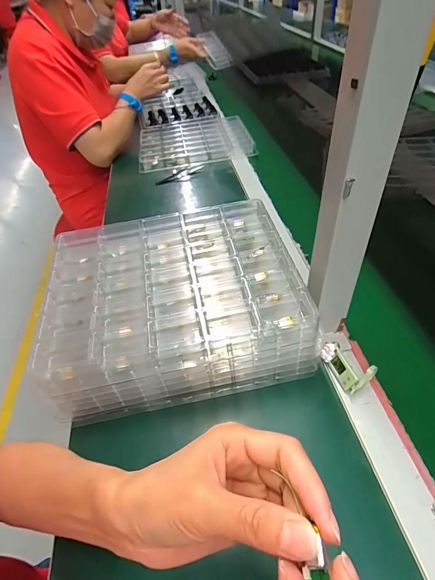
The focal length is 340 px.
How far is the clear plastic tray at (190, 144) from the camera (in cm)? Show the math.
Edge pixels: (138, 156), (252, 138)
Physical span ≈ 31.8 cm
Span in pixels = √((252 − 138)² + (156 − 138)²) = 115 px
Depth = focal length × physical span ÷ span in pixels = 340 × 31.8 ÷ 115 = 94.0 cm
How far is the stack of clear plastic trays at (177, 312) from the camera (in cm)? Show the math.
Edge pixels: (31, 362), (315, 304)
Physical span ≈ 37.7 cm
Span in pixels = √((315 − 31)² + (362 − 304)²) = 290 px
Depth = focal length × physical span ÷ span in pixels = 340 × 37.7 ÷ 290 = 44.2 cm
